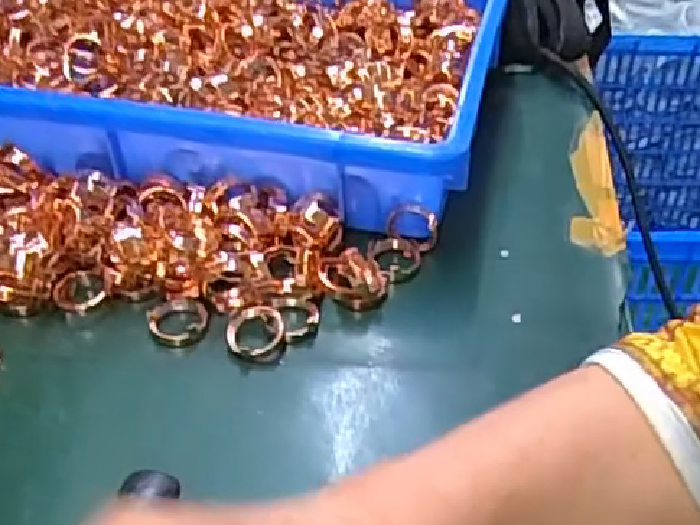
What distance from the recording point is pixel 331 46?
0.587m

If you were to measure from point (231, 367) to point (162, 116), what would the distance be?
13.1 centimetres

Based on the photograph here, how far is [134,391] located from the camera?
15.48 inches

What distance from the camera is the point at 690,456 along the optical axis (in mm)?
297

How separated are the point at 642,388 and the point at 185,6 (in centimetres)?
39.9

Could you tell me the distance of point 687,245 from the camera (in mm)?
1008

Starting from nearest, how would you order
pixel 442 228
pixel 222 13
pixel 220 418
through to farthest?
1. pixel 220 418
2. pixel 442 228
3. pixel 222 13

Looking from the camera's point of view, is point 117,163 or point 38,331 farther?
point 117,163

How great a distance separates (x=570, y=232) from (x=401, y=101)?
0.416 feet

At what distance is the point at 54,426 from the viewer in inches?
14.86

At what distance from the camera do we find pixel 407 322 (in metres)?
0.426

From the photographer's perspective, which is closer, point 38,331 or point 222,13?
point 38,331

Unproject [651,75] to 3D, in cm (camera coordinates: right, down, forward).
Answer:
(48.6, -29.7, 142.3)

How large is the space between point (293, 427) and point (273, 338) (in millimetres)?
55

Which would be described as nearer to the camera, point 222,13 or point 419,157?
point 419,157

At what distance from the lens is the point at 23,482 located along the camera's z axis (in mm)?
354

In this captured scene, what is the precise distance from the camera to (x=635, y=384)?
0.313 metres

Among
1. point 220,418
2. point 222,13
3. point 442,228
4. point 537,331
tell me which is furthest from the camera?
point 222,13

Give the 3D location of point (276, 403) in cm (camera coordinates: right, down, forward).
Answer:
(-3.3, 6.4, 39.1)

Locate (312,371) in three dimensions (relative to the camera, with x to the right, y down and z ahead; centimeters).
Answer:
(-1.7, 5.1, 40.2)

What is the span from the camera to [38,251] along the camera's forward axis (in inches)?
16.92

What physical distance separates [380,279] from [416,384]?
69 mm

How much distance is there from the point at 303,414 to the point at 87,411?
0.094 meters
